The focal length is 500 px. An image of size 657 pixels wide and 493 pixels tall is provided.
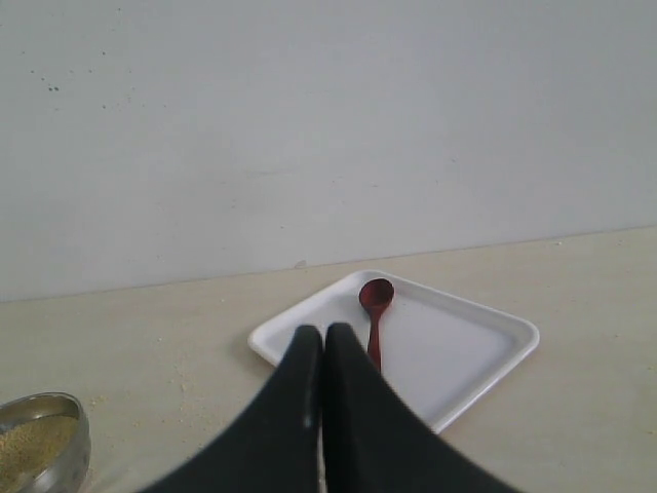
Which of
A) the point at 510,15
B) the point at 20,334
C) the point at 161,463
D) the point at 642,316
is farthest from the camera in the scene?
the point at 20,334

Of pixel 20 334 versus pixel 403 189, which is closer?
pixel 403 189

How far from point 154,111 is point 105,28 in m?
0.113

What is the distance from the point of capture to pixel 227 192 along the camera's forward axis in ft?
2.314

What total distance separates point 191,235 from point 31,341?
0.838 ft

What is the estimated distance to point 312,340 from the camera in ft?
0.344

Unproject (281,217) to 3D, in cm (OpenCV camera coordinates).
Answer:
(-6.2, -1.1, 70.7)

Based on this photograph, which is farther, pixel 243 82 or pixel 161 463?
pixel 243 82

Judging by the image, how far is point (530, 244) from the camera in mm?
648

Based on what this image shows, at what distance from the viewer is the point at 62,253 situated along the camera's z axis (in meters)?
0.795

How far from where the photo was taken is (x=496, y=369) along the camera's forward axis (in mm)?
446

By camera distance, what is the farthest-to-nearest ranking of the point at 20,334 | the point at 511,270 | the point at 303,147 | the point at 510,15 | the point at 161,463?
the point at 20,334, the point at 303,147, the point at 511,270, the point at 510,15, the point at 161,463

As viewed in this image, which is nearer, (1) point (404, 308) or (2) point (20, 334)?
(1) point (404, 308)

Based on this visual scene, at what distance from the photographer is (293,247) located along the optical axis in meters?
0.723

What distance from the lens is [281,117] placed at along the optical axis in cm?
64.8

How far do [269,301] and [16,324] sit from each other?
0.407m

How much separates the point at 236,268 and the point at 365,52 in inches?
14.11

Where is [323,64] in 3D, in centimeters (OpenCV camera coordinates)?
(-0.3, -19.4, 61.2)

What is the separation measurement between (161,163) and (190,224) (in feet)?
0.312

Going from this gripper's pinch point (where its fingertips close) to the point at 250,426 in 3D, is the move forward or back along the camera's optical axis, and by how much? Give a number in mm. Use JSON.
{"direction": "back", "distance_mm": 46}

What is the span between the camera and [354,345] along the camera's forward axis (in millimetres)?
104

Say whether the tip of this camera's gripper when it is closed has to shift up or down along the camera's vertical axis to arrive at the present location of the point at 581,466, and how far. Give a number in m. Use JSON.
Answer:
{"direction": "down", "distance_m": 0.131}

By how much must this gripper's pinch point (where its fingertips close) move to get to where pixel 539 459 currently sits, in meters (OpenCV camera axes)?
(0.149, 0.131, 0.235)

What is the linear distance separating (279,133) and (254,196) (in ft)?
0.328

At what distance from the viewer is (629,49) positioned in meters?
0.551

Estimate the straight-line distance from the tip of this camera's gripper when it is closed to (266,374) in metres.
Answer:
0.417

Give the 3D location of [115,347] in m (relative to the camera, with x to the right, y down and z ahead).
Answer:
(-0.262, 0.153, 0.635)
